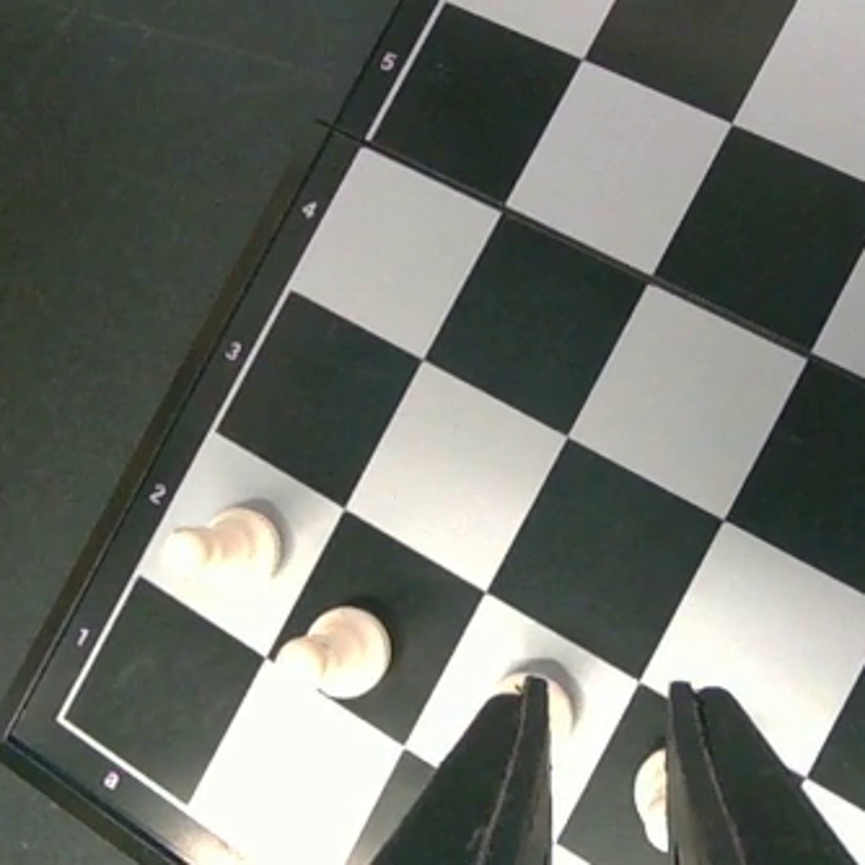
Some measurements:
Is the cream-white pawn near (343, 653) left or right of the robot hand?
Left
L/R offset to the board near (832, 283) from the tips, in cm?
Right by 4.0 centimeters
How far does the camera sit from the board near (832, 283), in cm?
Around 17.8 centimeters
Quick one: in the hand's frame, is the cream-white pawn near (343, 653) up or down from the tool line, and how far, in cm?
Down by 4.5 centimeters
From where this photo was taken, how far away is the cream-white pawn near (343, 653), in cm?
Around 17.4 centimeters
